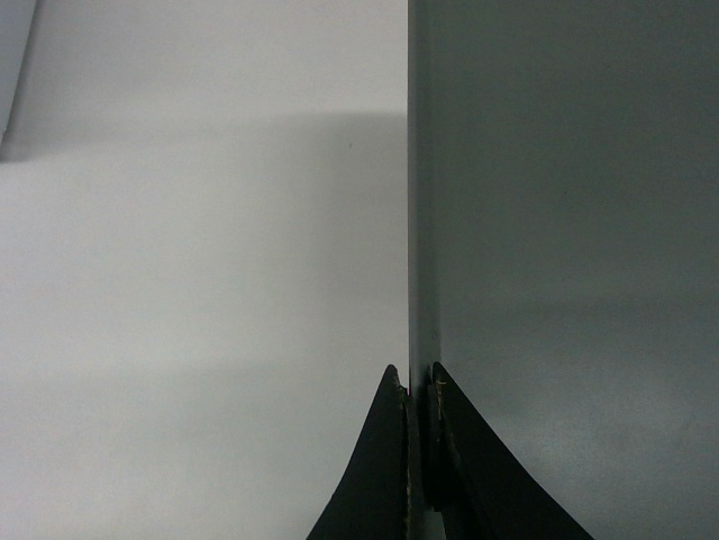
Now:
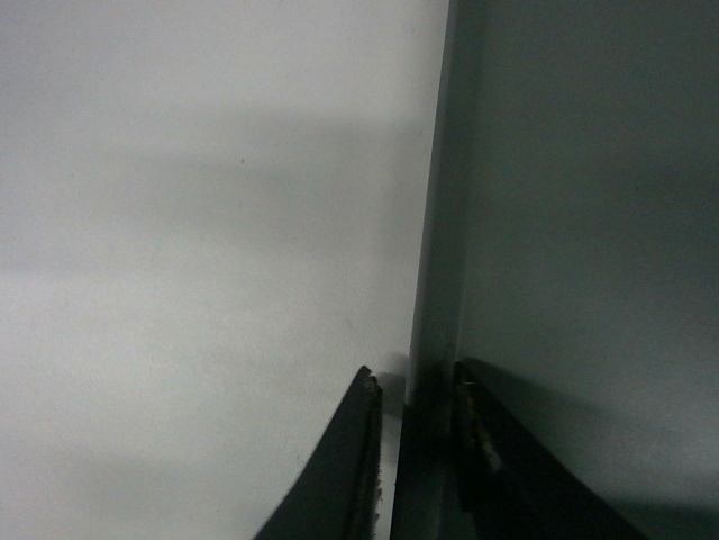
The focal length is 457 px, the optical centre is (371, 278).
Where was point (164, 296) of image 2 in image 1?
[243, 148]
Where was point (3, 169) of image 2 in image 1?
[157, 114]
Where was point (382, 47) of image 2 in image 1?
[313, 62]
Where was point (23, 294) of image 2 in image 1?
[176, 156]
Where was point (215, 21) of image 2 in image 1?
[244, 58]
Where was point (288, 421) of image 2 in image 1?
[306, 181]
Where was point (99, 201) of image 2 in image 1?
[206, 120]
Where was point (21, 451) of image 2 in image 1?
[189, 212]
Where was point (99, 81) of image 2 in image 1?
[197, 80]
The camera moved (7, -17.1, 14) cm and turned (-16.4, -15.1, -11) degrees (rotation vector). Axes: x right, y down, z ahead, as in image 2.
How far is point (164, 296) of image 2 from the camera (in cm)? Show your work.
In image 1: (243, 148)
Lens distortion: small
Corrected for the turn = (243, 148) rotated by (16.4, 15.1, 11) degrees = (401, -17)
Disparity in y = -17 - 296 = -313 px
Pixels from centre = -17 - 278 = -295 px
Depth = (focal length × move down - pixels from centre × move ahead) / disparity = (457 × (-17.1) - (-295) × 14) / (-313) = (-7814.7 - (-4130)) / (-313) = -3684.7 / (-313) = 11.8 cm
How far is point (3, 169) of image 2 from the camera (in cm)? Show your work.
In image 1: (157, 114)
Lens distortion: small
Corrected for the turn = (157, 114) rotated by (16.4, 15.1, 11) degrees = (318, -66)
Disparity in x = 318 - 3 = 315 px
Pixels from centre = 318 - 371 = -53 px
Depth = (focal length × move right - pixels from centre × move ahead) / disparity = (457 × 7 - (-53) × 14) / 315 = (3199 - (-742)) / 315 = 3941 / 315 = 12.5 cm
